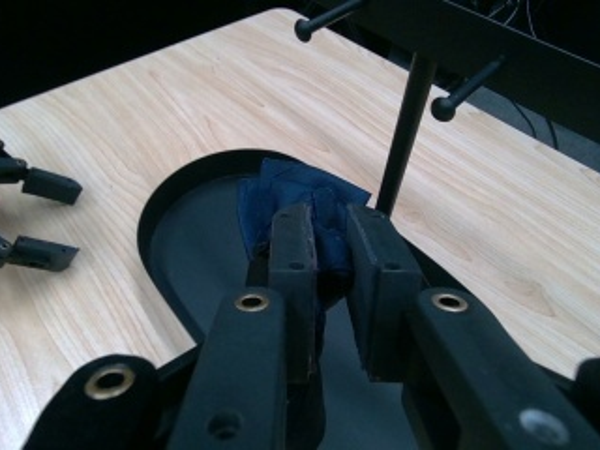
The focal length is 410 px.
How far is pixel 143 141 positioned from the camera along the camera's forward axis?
1.308 feet

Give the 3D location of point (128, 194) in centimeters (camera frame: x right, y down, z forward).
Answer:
(-15.1, -2.7, 35.5)

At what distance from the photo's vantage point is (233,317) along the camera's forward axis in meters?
0.066

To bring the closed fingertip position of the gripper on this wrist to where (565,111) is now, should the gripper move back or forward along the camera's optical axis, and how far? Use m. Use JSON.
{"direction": "forward", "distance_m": 0.037}

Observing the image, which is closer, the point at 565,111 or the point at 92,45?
the point at 565,111

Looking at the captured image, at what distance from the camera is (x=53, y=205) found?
1.132 feet

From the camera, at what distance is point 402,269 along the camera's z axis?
0.077m

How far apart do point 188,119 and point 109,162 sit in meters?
0.092

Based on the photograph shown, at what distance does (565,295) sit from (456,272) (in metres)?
0.079

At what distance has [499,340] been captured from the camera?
0.200 feet

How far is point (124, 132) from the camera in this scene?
0.408 meters

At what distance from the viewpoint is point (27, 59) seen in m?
0.714

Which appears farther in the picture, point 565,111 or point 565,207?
point 565,207

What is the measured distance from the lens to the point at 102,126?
1.352 feet

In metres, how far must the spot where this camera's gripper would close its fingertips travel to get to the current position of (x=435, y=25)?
0.112

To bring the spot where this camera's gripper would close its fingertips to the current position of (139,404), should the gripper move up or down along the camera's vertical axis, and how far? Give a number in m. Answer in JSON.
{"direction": "down", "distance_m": 0.017}

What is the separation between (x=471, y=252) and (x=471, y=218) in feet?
0.119

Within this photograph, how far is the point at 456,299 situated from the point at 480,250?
278 millimetres

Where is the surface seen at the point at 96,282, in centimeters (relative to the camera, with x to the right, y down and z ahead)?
(-15.1, 4.2, 29.8)

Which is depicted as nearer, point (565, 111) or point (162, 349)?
point (565, 111)

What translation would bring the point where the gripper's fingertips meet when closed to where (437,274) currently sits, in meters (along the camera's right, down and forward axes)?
(0.085, 0.027, 0.162)

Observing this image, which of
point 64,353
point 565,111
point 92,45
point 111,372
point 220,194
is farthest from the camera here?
point 92,45

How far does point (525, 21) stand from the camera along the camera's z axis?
5.226ft

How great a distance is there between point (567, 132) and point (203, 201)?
1.538 meters

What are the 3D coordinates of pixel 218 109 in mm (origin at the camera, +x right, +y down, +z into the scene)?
(-87, -123, 433)

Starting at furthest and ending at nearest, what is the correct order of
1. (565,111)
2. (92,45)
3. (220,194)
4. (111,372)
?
(92,45), (220,194), (565,111), (111,372)

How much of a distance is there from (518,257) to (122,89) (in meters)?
0.432
